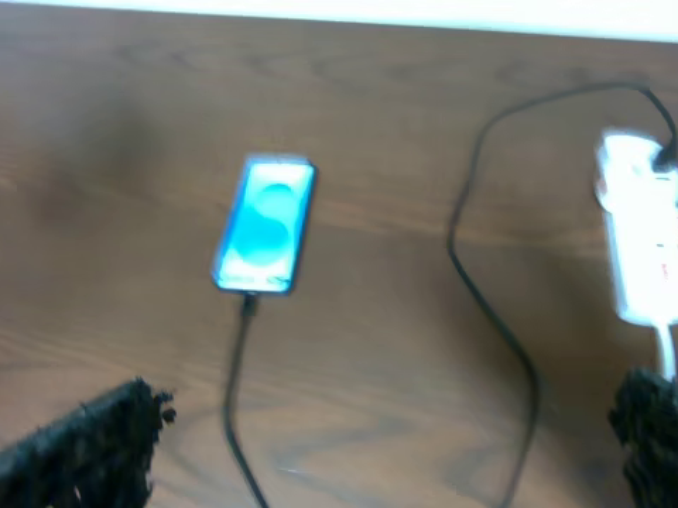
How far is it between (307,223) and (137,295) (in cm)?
17.7

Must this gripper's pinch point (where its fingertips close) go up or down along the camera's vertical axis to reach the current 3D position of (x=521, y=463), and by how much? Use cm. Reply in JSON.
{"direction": "down", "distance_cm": 12.8}

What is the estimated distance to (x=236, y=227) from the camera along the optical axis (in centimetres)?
47.4

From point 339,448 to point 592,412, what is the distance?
207mm

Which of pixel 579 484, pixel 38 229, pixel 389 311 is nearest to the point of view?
pixel 579 484

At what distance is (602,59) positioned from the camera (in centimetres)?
55.6

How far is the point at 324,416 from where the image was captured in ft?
1.248

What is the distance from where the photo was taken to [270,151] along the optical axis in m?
0.532

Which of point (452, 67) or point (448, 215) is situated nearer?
point (448, 215)

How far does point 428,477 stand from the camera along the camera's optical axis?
34.8 cm

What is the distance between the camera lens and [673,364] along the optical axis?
14.21 inches

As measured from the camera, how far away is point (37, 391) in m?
0.420

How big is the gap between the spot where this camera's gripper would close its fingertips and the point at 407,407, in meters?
0.300

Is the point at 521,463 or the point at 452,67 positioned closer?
the point at 521,463

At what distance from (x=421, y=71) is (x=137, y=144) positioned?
1.173 feet

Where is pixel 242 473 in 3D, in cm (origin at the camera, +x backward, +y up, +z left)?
(-36.7, -17.3, 7.5)

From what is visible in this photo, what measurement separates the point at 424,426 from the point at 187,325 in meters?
0.232

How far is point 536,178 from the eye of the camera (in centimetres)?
47.7

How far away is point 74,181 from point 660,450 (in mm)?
597

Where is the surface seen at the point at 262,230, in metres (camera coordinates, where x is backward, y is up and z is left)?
(-0.468, 0.023, 0.076)

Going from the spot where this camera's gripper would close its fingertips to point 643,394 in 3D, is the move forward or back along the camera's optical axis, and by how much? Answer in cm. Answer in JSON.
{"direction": "back", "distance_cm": 1.7}

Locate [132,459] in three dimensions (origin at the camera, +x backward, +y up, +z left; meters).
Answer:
(-0.091, -0.039, 0.039)

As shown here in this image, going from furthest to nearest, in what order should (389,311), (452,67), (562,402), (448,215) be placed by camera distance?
(452,67), (448,215), (389,311), (562,402)

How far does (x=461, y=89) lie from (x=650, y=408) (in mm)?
538

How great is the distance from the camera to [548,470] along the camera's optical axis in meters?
0.340

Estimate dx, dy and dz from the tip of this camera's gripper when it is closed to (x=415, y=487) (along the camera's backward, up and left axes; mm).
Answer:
(-252, -144, -52)

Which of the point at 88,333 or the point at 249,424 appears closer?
the point at 249,424
